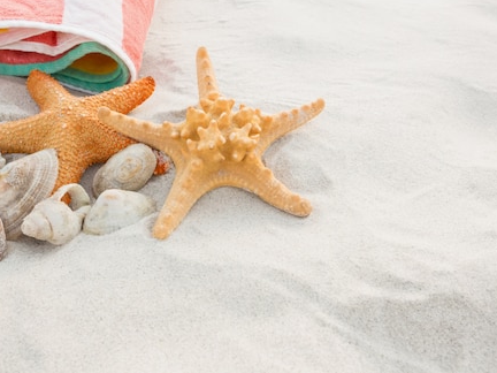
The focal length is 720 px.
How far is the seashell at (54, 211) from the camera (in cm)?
44.8
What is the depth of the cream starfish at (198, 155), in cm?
48.2
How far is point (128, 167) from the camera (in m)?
0.492
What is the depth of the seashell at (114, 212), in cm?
45.9
